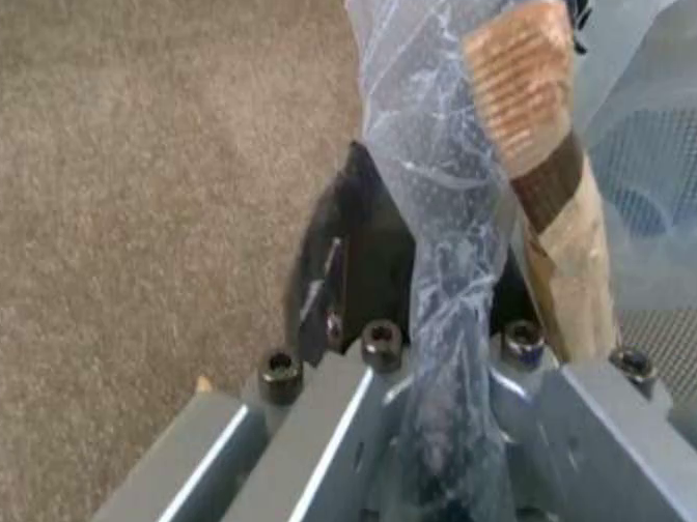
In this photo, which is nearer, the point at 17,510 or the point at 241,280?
the point at 17,510

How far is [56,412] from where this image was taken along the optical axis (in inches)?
12.15

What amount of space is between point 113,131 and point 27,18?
11.5 centimetres

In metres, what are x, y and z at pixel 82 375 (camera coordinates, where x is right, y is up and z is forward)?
(-0.163, -0.052, 0.321)

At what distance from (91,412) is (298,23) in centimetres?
34.0

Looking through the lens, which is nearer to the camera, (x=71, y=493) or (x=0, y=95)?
(x=71, y=493)

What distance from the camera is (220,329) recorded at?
355mm

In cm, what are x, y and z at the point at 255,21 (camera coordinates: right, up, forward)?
(-9.2, 18.0, 50.0)

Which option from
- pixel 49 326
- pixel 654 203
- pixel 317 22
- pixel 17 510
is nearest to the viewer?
pixel 654 203

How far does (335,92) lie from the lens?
48.9cm

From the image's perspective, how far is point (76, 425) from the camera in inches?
12.14

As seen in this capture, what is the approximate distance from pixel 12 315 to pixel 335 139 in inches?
10.42

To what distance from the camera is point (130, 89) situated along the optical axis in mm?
423

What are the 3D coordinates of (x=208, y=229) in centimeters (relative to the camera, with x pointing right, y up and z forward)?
(-10.4, 1.8, 38.6)

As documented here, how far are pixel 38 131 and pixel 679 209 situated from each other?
0.41 meters

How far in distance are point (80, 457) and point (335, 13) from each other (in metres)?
0.40

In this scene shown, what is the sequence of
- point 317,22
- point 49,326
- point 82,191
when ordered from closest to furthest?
point 49,326, point 82,191, point 317,22

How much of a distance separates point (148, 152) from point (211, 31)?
0.13m

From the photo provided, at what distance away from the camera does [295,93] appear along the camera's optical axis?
473 mm

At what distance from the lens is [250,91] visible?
1.506 feet

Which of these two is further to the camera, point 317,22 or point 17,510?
point 317,22

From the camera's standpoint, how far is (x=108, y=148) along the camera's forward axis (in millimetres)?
394

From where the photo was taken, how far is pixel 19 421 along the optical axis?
11.89 inches
